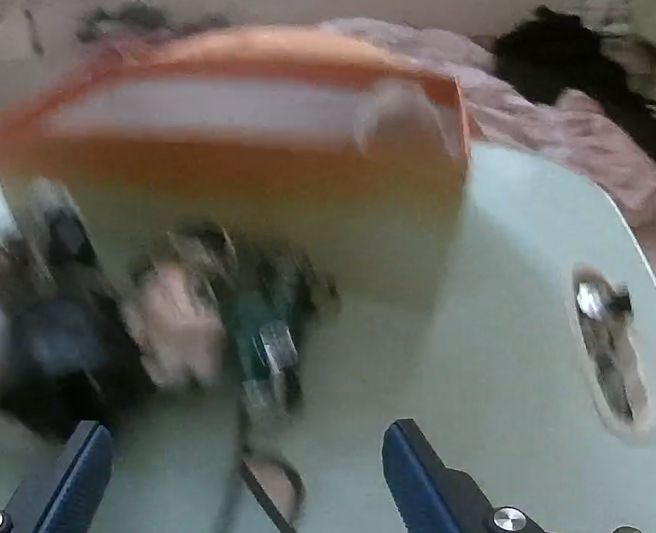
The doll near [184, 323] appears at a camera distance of 13.6 centimeters.
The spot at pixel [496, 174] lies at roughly 29.9 centimeters from the camera.
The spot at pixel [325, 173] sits 15.8 centimeters from the camera.
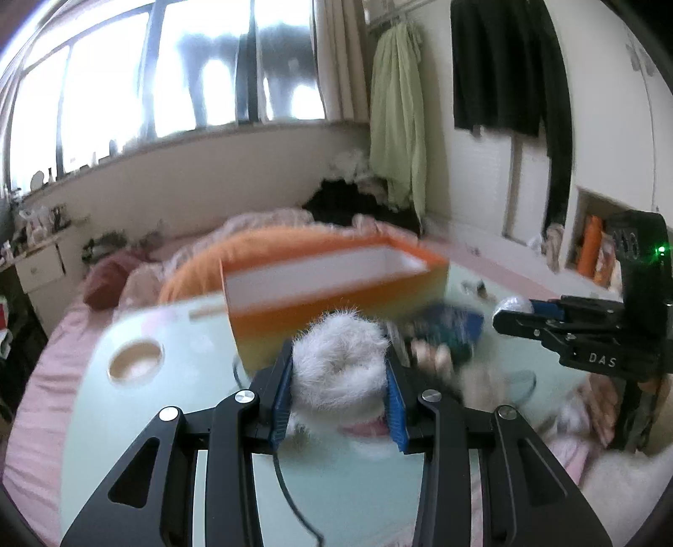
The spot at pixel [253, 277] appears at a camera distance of 29.9 centimeters.
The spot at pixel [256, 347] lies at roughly 19.6 centimeters from the camera.
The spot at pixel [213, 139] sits 116.5 centimeters from the camera.
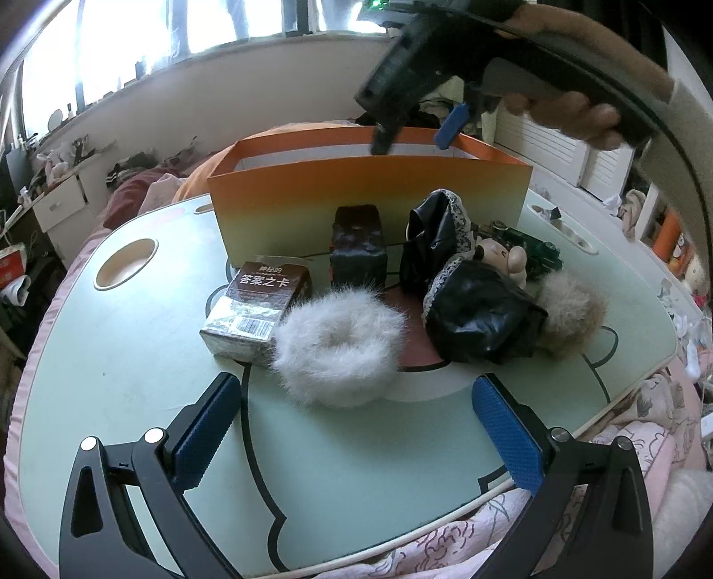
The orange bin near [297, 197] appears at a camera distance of 14.9 centimeters.
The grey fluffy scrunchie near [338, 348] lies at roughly 10.2 centimeters from the camera.
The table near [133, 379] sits 11.2 centimeters from the camera.
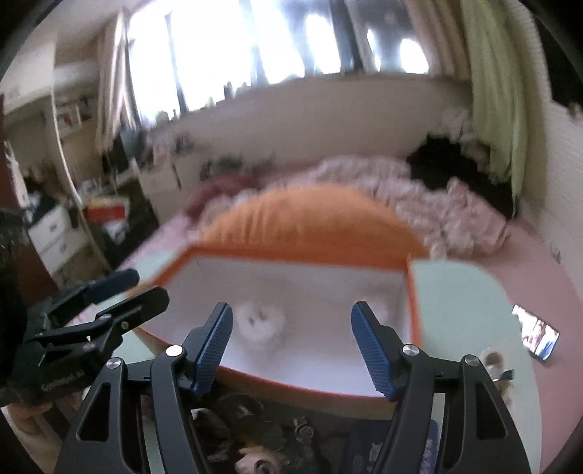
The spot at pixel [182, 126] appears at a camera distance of 142.0 centimeters.
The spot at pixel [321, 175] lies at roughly 86.5 centimeters from the camera.
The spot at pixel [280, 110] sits 122.8 centimeters from the camera.
